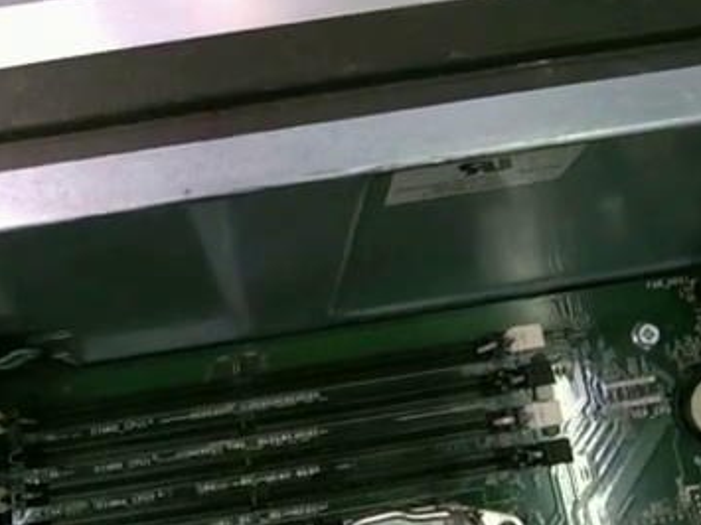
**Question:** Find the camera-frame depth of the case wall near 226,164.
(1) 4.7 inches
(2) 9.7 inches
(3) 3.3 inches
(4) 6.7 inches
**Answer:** 3

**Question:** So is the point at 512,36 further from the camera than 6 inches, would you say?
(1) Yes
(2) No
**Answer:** 2

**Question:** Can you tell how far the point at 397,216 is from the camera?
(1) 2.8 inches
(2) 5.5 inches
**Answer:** 2

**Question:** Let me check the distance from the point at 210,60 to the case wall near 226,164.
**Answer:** 0.5 inches

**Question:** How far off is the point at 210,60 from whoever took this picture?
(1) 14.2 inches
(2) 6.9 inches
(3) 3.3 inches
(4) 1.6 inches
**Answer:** 3

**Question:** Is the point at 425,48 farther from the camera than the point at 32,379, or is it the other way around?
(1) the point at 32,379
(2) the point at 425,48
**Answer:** 1

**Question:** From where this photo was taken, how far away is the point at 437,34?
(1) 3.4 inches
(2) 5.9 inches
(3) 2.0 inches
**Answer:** 1

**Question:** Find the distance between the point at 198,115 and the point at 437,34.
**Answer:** 1.1 inches

